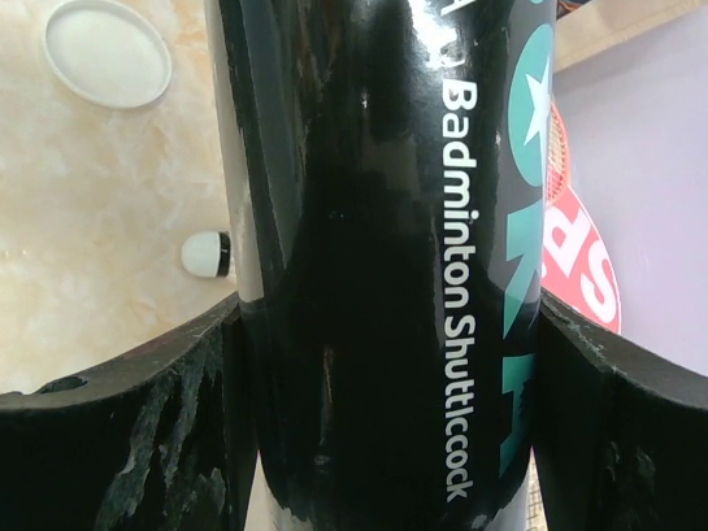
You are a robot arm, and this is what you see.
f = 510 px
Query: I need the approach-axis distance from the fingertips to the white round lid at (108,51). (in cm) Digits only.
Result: 18.4
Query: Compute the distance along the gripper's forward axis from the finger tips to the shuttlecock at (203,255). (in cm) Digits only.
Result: 8.8
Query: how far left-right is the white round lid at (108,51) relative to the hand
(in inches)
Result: left by 6.8
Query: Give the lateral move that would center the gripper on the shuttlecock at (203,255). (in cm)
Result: left by 11.2
